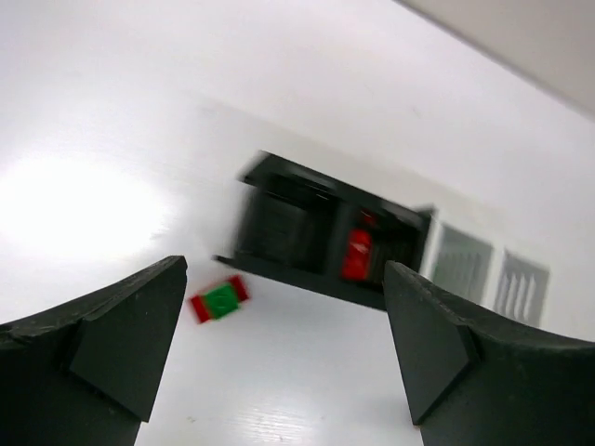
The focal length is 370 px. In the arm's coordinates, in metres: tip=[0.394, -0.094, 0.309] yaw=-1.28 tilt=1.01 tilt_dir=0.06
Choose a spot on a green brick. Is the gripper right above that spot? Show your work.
Green brick: at (219, 301)
Going straight down, the gripper lands at: (205, 259)
Offset right in the picture ≈ 0.014 m
Offset up in the picture ≈ -0.046 m
Picture right, in the arm's axes = (cos(yaw), sin(yaw)) = (cos(-1.28), sin(-1.28)) = (0.287, -0.958)
Picture up, in the arm's axes = (-sin(yaw), cos(yaw)) = (0.958, 0.287)
Move = offset right · picture right + offset up · picture up = 0.014 · (0.287, -0.958) + (-0.046) · (0.958, 0.287) = (-0.040, -0.027) m
New position = tip + move = (0.394, -0.094) + (-0.040, -0.027) = (0.354, -0.121) m
Distance to move = √((-0.040)² + (-0.027)²) = 0.048 m
Lined up (within 0.02 m)? 0.048 ≥ 0.02, so no
